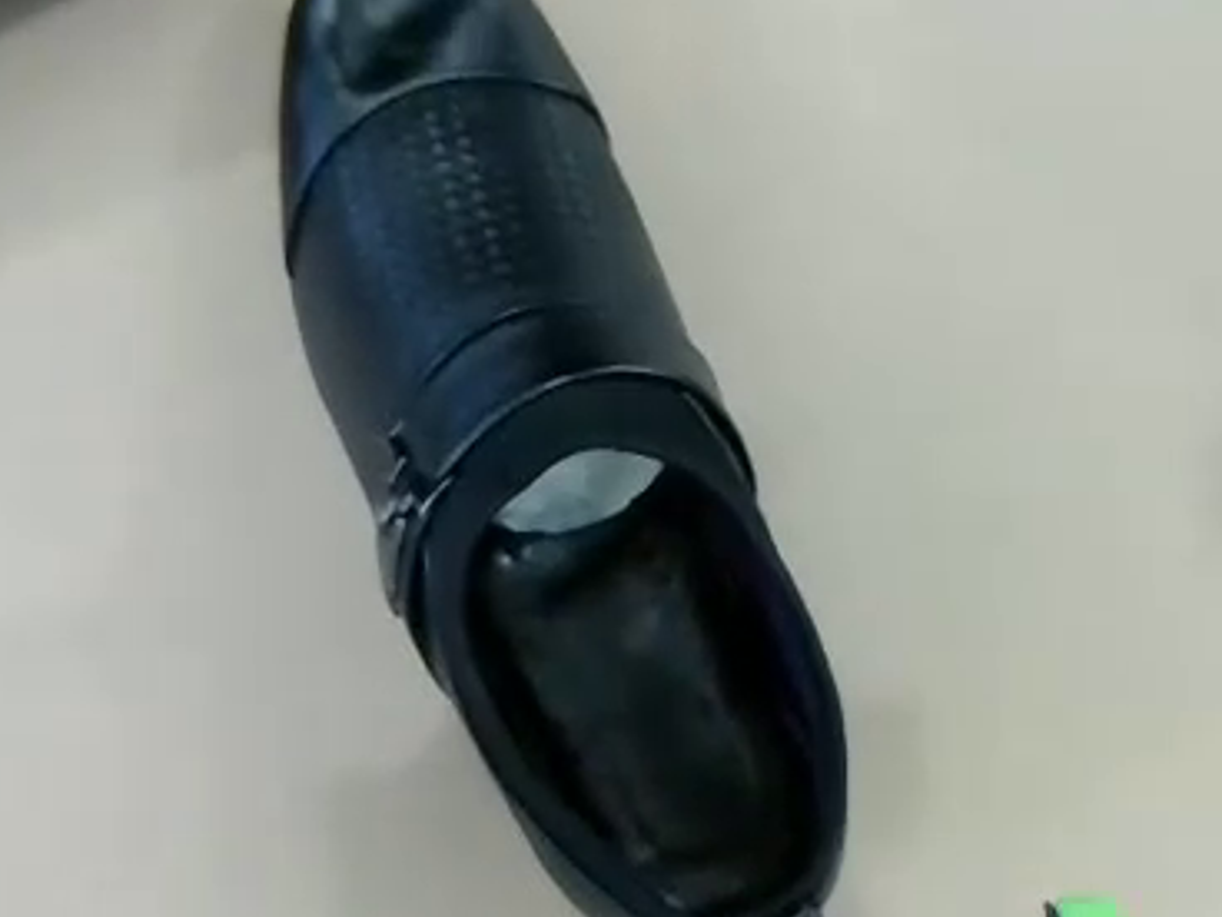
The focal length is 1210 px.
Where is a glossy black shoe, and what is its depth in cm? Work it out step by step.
Position in the image: (582, 573)
Edges: (377, 512), (706, 368)
Apparent span = √((706 − 377)² + (512 − 368)²) = 359 px
Actual span ≈ 7.3 cm
Distance = focal length × actual span ÷ apparent span = 1210 × 7.3 ÷ 359 = 24.6 cm
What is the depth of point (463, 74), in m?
0.262
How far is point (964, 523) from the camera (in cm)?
32.9
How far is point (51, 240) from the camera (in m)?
0.291
